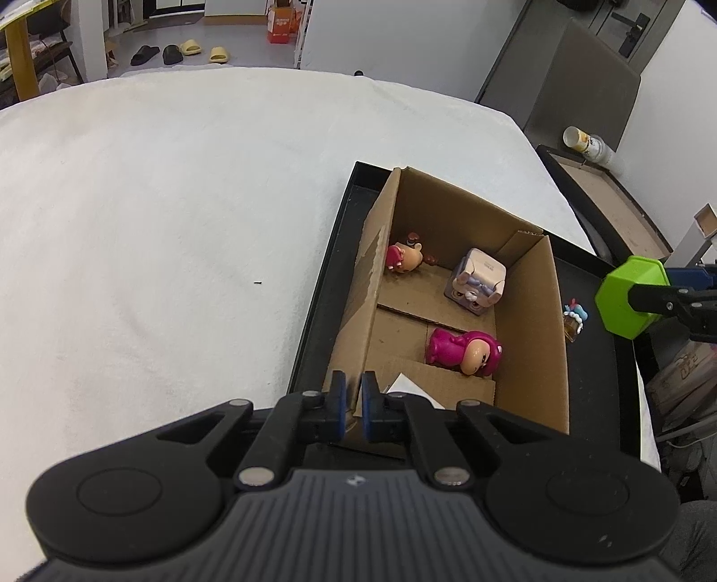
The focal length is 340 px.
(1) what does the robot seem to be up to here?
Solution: it looks like it's moving small toys into or out of a container.
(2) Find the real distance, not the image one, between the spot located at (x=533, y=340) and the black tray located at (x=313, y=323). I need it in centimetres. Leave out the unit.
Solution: 18.4
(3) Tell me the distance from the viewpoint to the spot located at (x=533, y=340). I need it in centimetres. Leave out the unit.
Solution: 24.4
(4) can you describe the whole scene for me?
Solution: a black gripper is over a table with a white cover, where an open cardboard box holding a few small toys sits on a black tray. a bright green block is off to the right, held by or next to another dark device. in the background there are some slippers on the floor and a grey chair.
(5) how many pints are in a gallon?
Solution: there are 8 pints in a gallon.
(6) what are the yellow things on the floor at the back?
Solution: a pair of slippers
